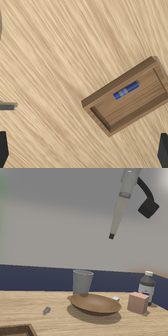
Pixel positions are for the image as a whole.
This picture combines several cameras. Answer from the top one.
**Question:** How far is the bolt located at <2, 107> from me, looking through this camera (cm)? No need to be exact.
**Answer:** 37 centimeters

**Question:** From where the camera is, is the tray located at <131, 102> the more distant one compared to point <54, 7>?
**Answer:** Yep

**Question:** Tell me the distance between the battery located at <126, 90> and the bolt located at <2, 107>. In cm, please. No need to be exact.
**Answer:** 20 centimeters

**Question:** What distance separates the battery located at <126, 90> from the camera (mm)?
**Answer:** 390 millimeters

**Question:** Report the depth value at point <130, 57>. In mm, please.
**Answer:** 374 millimeters

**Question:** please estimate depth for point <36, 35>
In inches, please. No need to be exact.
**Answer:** 13 inches

